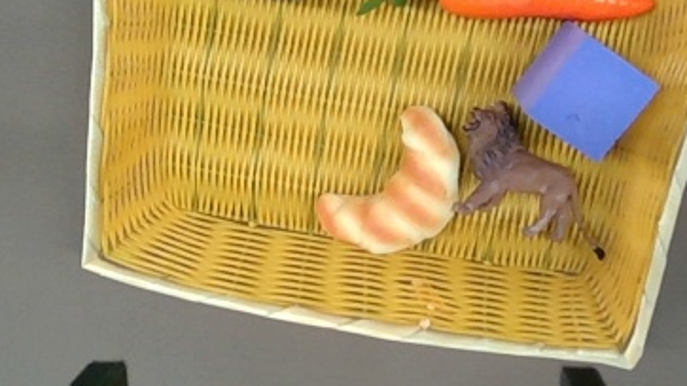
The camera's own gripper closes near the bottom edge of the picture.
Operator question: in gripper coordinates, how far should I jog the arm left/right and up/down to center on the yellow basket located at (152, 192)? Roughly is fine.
left by 169 mm; down by 40 mm
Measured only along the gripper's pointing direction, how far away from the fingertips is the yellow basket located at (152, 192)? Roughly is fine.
376 mm
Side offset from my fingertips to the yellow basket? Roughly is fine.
left by 169 mm
